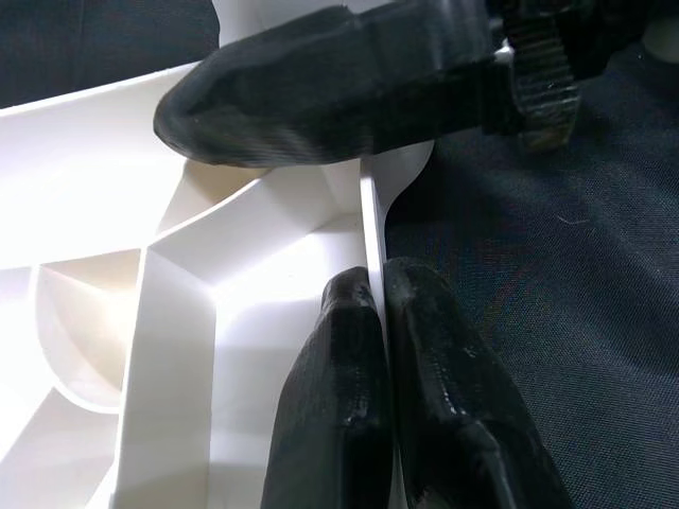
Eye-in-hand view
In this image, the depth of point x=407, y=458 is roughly 6.4 centimeters.
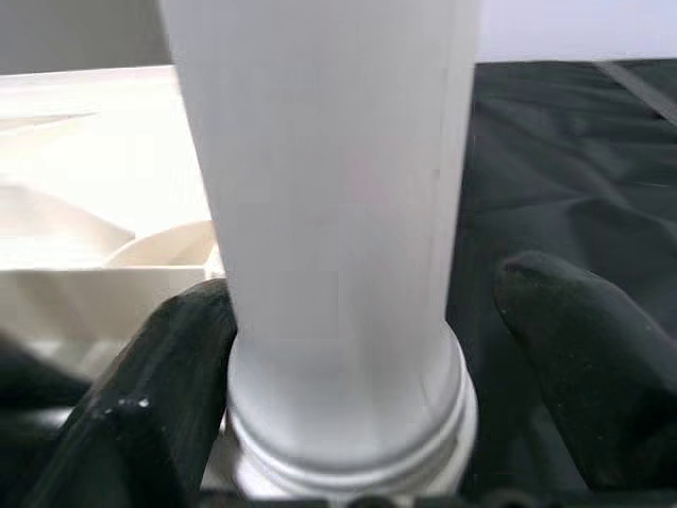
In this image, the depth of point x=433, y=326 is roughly 6.3 centimeters.
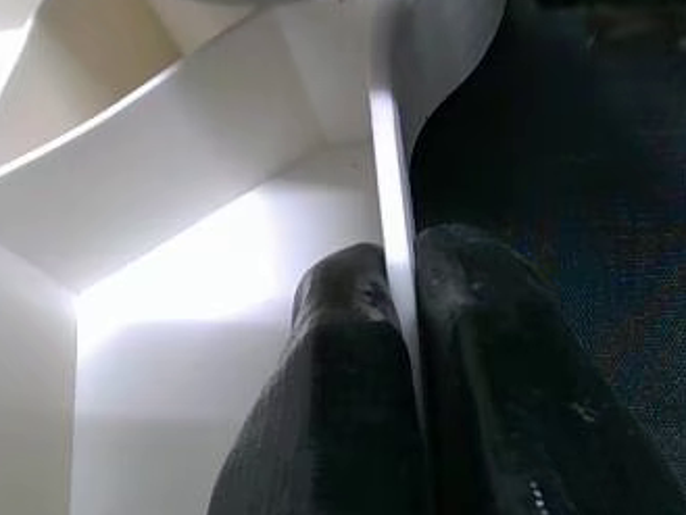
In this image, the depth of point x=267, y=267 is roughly 15.0 centimeters.
